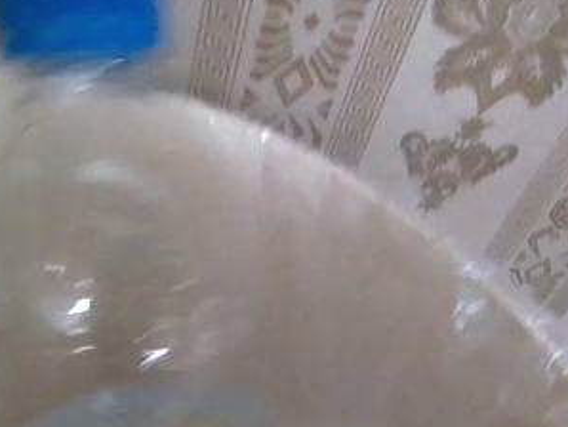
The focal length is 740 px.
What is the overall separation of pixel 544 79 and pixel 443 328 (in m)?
0.14

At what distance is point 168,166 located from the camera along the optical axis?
17.1 centimetres

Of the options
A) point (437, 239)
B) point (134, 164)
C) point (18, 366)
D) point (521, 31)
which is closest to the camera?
point (437, 239)

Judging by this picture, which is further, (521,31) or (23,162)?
(521,31)

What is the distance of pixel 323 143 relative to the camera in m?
0.27

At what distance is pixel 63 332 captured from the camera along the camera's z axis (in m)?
0.21

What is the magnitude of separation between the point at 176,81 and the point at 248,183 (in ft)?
0.30

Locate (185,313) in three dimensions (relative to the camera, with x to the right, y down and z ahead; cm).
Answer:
(-2.6, 2.7, 19.9)

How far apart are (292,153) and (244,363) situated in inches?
2.57

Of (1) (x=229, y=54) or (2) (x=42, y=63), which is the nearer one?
(2) (x=42, y=63)

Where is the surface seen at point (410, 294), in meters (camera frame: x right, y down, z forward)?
(0.027, 0.017, 0.155)

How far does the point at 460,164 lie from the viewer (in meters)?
0.29

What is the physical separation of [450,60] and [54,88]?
0.14 meters

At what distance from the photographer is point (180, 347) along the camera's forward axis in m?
0.21

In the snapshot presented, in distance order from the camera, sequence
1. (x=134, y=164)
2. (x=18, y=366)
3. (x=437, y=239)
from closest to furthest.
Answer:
(x=437, y=239) → (x=134, y=164) → (x=18, y=366)

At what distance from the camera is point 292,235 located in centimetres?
16.7

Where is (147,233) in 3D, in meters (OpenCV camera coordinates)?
(-0.033, 0.005, 0.185)

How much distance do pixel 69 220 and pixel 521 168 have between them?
7.18 inches

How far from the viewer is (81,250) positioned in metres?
0.19

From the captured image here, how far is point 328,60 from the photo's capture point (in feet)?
0.81

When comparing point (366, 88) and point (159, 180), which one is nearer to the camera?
point (159, 180)

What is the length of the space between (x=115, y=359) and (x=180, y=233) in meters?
0.06

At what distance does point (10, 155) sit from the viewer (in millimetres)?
173
